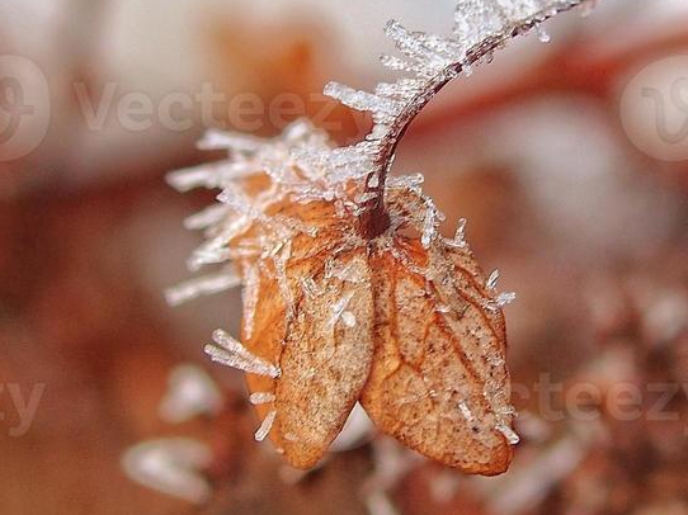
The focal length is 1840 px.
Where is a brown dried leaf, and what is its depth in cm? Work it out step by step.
Location: (439, 357)
Endpoints: (406, 226), (467, 471)
Size in the image = sqrt((467 - 406)^2 + (471 - 226)^2) = 252 px
Real size: about 1.5 cm
Depth = focal length * real size / size in the image = 1840 * 1.5 / 252 = 11.0 cm
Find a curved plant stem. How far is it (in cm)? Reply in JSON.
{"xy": [527, 27], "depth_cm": 10.6}
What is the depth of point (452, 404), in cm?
10.8
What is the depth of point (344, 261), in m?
0.110
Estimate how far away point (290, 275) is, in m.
0.110
